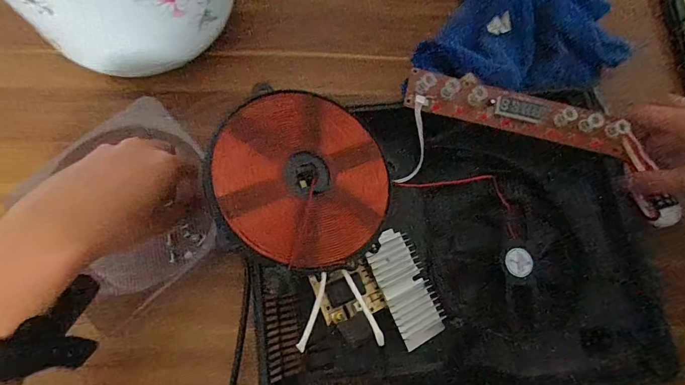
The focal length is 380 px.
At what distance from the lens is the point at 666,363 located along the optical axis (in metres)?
0.33

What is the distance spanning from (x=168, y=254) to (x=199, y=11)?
0.23 m

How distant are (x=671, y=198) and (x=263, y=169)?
1.259ft

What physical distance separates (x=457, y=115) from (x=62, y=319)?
14.29 inches

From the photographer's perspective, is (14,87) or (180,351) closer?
(180,351)

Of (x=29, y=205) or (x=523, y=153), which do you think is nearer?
(x=29, y=205)

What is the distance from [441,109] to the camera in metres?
0.36

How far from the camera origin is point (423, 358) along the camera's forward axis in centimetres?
35.1

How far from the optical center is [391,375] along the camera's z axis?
34.1 cm

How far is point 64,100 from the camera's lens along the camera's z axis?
46.4cm

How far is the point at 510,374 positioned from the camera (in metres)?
0.35

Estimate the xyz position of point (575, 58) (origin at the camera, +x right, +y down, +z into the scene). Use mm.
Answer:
(241, -139, 397)

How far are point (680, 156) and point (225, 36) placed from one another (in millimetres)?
487

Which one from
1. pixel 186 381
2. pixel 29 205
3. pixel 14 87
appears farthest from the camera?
pixel 14 87

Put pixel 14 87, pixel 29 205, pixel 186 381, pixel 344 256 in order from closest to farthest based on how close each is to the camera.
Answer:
1. pixel 29 205
2. pixel 344 256
3. pixel 186 381
4. pixel 14 87

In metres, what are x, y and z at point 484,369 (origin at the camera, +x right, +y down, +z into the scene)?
(0.131, 0.164, 0.354)

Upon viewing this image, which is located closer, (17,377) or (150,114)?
(17,377)

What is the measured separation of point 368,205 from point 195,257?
17.8cm

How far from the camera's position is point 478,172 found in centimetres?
35.8

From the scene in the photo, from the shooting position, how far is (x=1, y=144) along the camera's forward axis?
42.5cm

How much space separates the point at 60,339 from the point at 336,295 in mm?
205

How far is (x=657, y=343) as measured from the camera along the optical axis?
0.34 m

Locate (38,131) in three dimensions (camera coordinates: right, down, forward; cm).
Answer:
(-35.1, -7.0, 44.3)
